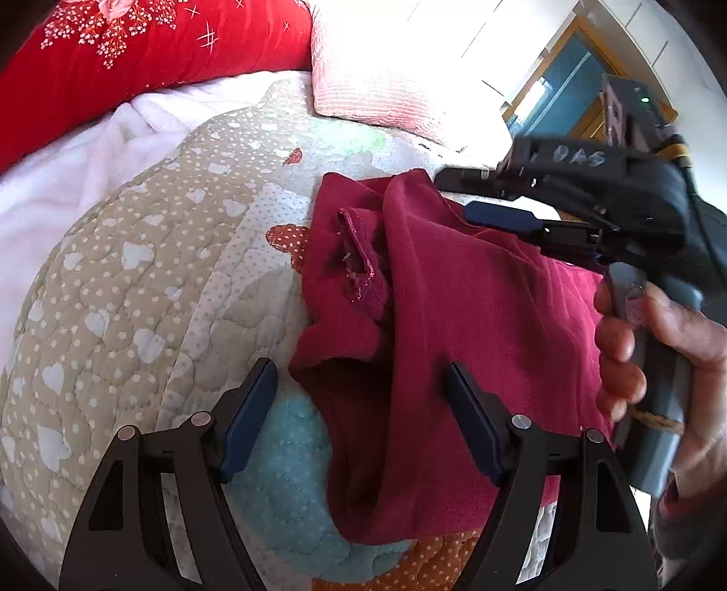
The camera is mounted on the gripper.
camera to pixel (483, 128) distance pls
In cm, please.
36.5 centimetres
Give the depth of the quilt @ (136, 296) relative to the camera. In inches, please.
3.7 inches
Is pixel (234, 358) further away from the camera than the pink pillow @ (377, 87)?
Nope
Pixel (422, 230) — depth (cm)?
14.7 centimetres
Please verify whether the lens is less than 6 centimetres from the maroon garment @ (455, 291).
Nope
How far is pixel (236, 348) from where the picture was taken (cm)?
11.0 centimetres
